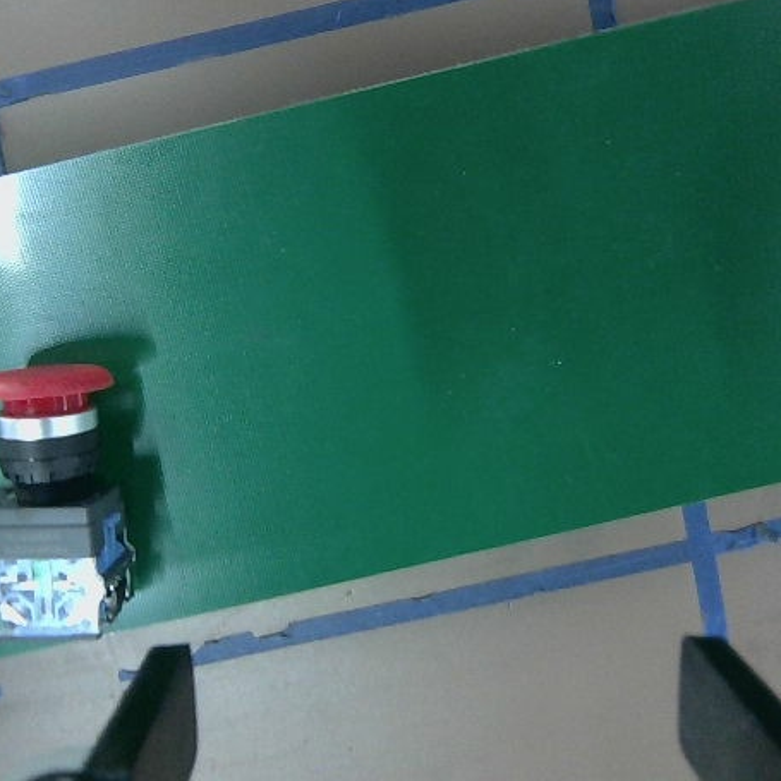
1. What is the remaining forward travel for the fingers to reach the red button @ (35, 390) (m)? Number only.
0.078
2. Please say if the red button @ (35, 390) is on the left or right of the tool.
left
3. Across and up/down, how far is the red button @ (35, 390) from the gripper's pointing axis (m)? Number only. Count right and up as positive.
(-0.112, 0.044)
